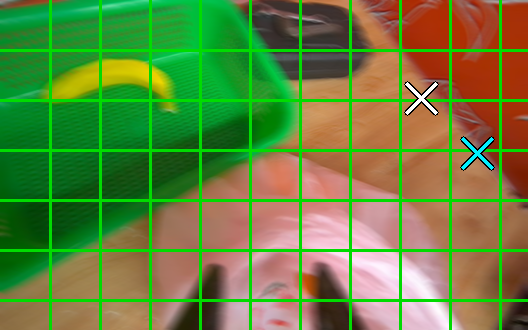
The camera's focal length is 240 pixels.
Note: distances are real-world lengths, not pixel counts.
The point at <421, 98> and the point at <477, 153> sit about 16.5 cm from each other.
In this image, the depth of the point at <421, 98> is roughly 55.6 cm.
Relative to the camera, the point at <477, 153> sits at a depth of 54.3 cm.
